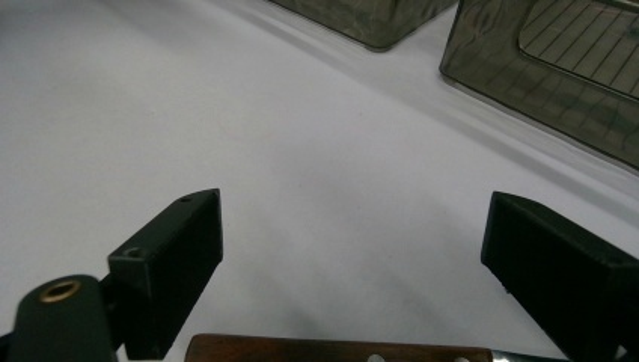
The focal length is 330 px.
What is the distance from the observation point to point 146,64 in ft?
0.722

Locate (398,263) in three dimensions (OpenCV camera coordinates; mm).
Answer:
(32, 33, 131)

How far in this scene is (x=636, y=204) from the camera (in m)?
0.143

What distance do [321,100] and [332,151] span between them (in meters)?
0.040

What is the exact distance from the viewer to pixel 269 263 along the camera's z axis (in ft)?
0.435

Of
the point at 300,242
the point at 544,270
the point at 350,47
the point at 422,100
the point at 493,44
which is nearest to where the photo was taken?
the point at 544,270

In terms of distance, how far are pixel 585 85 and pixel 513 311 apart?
0.342 feet

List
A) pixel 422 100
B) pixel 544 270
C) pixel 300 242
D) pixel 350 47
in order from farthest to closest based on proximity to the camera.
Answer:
pixel 350 47 → pixel 422 100 → pixel 300 242 → pixel 544 270

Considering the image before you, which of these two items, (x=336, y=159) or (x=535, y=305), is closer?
(x=535, y=305)

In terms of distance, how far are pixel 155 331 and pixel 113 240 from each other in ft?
0.325

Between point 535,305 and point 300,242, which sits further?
point 300,242

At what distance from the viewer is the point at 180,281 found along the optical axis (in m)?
0.069

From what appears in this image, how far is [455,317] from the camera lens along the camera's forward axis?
118 millimetres

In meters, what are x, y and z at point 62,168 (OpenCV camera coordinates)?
(-0.132, -0.007, 0.167)

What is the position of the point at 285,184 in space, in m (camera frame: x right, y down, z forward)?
(-0.016, 0.002, 0.155)

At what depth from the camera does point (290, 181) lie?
0.514 ft

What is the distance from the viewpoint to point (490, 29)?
15.9 cm

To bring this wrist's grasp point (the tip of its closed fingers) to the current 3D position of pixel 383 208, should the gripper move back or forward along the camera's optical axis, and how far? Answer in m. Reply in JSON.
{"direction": "forward", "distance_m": 0.034}

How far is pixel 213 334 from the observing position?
0.373ft

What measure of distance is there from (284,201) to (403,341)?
7.5cm

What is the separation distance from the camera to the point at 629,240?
13.4cm

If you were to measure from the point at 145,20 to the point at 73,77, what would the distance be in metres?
0.077

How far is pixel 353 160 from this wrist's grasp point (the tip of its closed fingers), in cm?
5.4

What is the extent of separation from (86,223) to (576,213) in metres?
0.217

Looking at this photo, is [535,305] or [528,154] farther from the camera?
[528,154]

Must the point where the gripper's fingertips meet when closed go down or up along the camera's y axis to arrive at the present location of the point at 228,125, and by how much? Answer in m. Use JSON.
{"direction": "up", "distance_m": 0.037}

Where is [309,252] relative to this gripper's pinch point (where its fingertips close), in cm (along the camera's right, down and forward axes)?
(-1.3, 2.3, 2.2)
